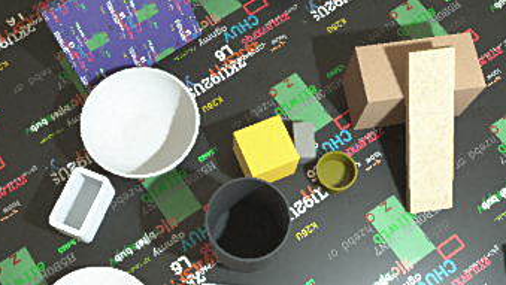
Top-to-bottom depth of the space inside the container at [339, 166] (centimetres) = 2
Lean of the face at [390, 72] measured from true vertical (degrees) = 90
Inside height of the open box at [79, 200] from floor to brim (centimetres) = 3
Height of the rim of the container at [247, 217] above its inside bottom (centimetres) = 10
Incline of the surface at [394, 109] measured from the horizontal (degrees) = 90
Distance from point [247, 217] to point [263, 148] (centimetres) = 9
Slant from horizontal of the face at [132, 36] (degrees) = 63
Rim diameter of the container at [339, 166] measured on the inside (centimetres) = 4
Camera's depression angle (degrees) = 70
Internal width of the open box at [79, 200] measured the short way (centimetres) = 3
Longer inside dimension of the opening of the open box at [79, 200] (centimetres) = 6
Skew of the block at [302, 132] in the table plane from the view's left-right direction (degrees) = 87
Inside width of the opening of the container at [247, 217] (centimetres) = 9
